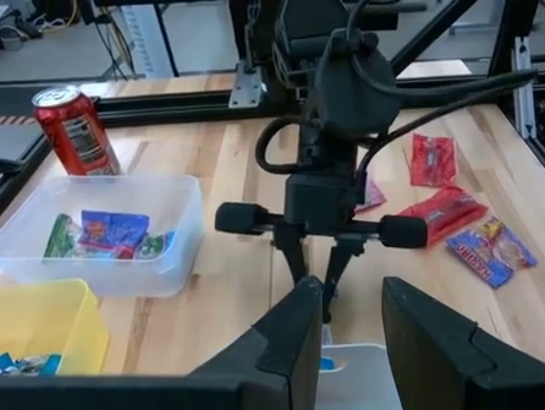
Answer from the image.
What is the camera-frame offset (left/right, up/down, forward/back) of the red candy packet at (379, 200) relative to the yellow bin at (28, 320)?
Right: 346 millimeters, up: 119 millimeters, forward: 132 millimeters
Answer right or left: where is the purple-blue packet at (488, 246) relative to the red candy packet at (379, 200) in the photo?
Right
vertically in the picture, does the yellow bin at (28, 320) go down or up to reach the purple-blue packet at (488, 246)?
Up
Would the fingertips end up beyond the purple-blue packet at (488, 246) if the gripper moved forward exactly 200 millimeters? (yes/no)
No
